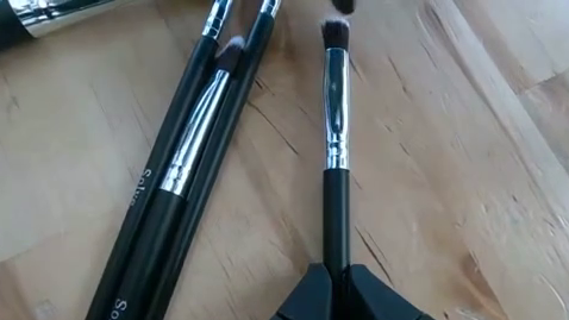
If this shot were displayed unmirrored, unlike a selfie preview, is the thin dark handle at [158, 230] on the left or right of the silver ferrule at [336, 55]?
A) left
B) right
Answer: A
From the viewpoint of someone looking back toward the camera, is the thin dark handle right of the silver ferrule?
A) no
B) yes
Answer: B
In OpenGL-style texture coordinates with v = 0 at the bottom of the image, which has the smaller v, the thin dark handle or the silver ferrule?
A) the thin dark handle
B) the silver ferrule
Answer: A
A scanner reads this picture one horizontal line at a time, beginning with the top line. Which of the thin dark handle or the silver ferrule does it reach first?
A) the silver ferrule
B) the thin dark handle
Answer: A
